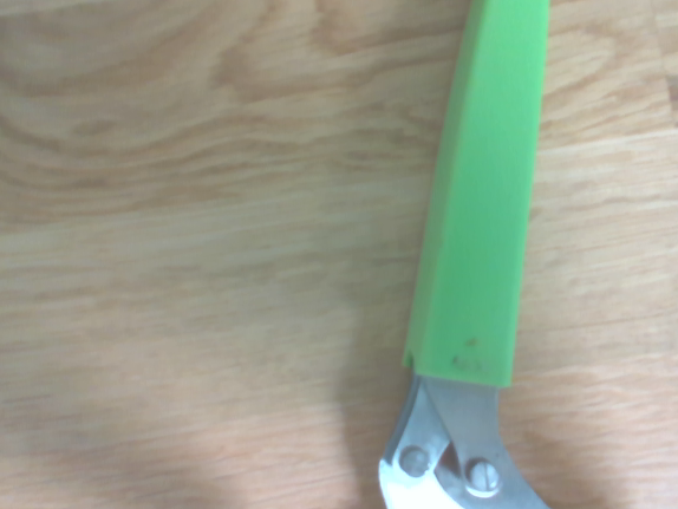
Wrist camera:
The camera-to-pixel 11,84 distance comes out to 16.8 centimeters.
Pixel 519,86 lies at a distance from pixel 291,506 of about 10.3 centimeters.
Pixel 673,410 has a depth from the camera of 16.1 centimeters.
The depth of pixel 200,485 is 16.0 centimeters.
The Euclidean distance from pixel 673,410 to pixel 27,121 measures 16.1 centimeters.
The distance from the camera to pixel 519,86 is 14.6 centimeters.
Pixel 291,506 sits 16.0 centimeters from the camera.
